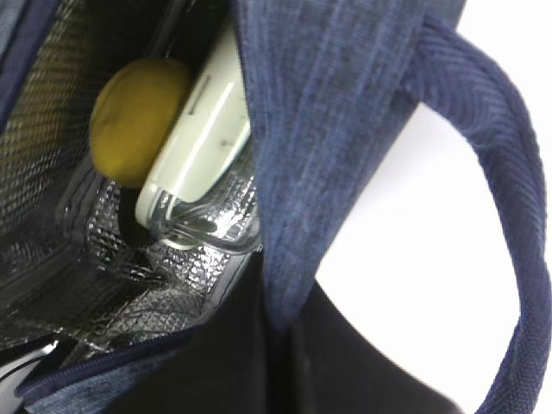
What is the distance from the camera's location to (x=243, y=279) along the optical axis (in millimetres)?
99

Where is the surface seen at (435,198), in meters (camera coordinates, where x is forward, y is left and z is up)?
(0.284, -0.105, -0.005)

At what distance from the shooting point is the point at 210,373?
65 mm

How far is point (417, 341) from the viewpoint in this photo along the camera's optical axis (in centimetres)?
30.3

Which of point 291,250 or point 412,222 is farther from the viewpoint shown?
point 412,222

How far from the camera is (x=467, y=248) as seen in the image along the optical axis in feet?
0.947

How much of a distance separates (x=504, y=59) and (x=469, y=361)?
0.674 feet

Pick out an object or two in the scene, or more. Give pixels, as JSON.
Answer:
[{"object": "small yellow lemon", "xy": [138, 116]}, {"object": "padded loop handle", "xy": [510, 216]}]

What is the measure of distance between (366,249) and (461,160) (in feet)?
0.280

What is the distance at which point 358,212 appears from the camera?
0.292m

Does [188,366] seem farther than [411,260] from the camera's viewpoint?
No

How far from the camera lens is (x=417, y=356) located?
30.4 centimetres

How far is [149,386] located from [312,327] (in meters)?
0.031

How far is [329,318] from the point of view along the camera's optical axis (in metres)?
0.083

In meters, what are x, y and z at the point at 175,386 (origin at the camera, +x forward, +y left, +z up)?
(0.062, 0.015, -0.028)

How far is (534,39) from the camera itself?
26.4cm

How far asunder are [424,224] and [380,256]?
0.037m

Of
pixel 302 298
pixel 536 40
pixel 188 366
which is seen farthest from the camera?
pixel 536 40
